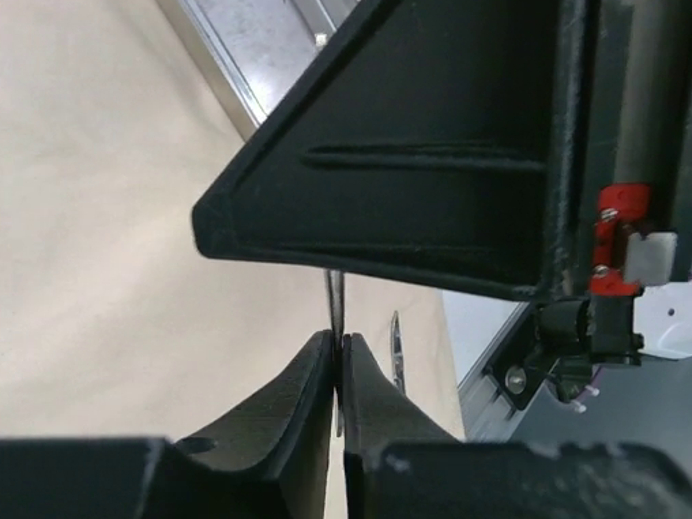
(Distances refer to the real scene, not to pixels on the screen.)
As the crow flies, point (286, 206) to point (71, 267) is 31.5 cm.
From where the picture was taken, point (375, 192) is about 10.9 cm away.
In this image, the depth of point (205, 106) is roughly 43.6 cm.
From where the picture was taken, point (71, 267) is about 37.4 cm away.
In camera coordinates, point (286, 206) has a depth of 11.5 cm.
The distance separating point (578, 41) and point (205, 106) is roughly 39.7 cm.
Point (282, 239) has a depth from the camera of 11.9 cm.
